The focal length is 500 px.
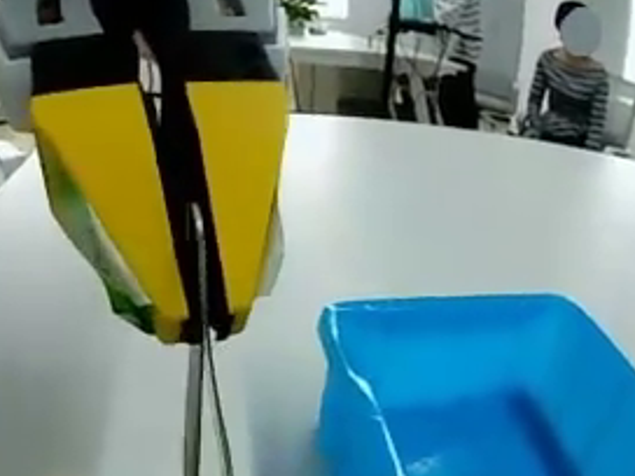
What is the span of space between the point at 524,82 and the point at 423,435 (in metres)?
4.367

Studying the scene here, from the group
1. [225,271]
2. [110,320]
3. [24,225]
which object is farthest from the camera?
[24,225]

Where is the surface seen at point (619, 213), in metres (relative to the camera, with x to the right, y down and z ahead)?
(0.368, -0.038, 0.513)

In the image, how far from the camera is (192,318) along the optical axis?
0.069 metres

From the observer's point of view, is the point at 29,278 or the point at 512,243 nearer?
the point at 29,278

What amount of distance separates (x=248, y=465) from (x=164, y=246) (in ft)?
0.419

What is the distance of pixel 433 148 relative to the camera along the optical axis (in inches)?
24.26

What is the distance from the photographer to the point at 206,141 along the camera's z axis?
8.3cm

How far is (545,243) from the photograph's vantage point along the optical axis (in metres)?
0.391

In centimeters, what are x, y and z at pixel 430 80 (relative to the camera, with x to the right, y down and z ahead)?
(55.1, -73.6, 219.9)

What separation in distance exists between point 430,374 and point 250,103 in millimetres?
145

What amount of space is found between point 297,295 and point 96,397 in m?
0.128

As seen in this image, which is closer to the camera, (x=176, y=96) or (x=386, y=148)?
(x=176, y=96)

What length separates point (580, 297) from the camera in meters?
0.319

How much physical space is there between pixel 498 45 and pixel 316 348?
15.481ft

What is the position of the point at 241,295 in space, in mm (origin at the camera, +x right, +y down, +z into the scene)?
(-11, 8, 71)

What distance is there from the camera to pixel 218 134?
8.5 cm

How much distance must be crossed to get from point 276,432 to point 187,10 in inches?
6.06

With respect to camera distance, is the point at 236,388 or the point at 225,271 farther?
the point at 236,388

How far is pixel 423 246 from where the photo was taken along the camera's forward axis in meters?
0.355

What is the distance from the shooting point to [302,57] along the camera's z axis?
2.064 metres

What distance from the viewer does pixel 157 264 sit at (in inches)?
2.69

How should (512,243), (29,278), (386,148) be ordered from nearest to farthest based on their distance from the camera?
(29,278) < (512,243) < (386,148)
